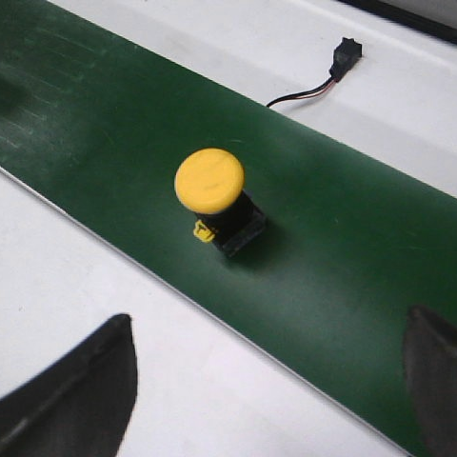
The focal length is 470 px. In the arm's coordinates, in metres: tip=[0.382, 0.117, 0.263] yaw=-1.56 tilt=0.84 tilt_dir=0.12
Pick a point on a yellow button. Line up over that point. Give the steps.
Yellow button: at (208, 181)
Going straight down, the gripper lands at: (322, 418)
Offset right in the picture ≈ -0.047 m
Offset up in the picture ≈ 0.109 m
Picture right, in the arm's axes = (cos(yaw), sin(yaw)) = (cos(-1.56), sin(-1.56)) = (0.011, -1.000)
Picture up, in the arm's axes = (-sin(yaw), cos(yaw)) = (1.000, 0.011)
Move = offset right × picture right + offset up × picture up = -0.047 × (0.011, -1.000) + 0.109 × (1.000, 0.011) = (0.108, 0.048) m
Target = tip + move = (0.382, 0.117) + (0.108, 0.048) = (0.490, 0.165) m
Distance to move = √(0.108² + 0.048²) = 0.118 m
Lined up already (within 0.02 m)? 0.118 ≥ 0.02, so no
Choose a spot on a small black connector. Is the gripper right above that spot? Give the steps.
Small black connector: at (347, 54)
Going straight down, the gripper lands at: (322, 418)
Offset right in the picture ≈ 0.045 m
Offset up in the picture ≈ 0.304 m
Picture right, in the arm's axes = (cos(yaw), sin(yaw)) = (cos(-1.56), sin(-1.56)) = (0.011, -1.000)
Picture up, in the arm's axes = (-sin(yaw), cos(yaw)) = (1.000, 0.011)
Move = offset right × picture right + offset up × picture up = 0.045 × (0.011, -1.000) + 0.304 × (1.000, 0.011) = (0.304, -0.042) m
Target = tip + move = (0.382, 0.117) + (0.304, -0.042) = (0.686, 0.075) m
Distance to move = √(0.304² + (-0.042)²) = 0.307 m
Lined up (within 0.02 m)? 0.307 ≥ 0.02, so no
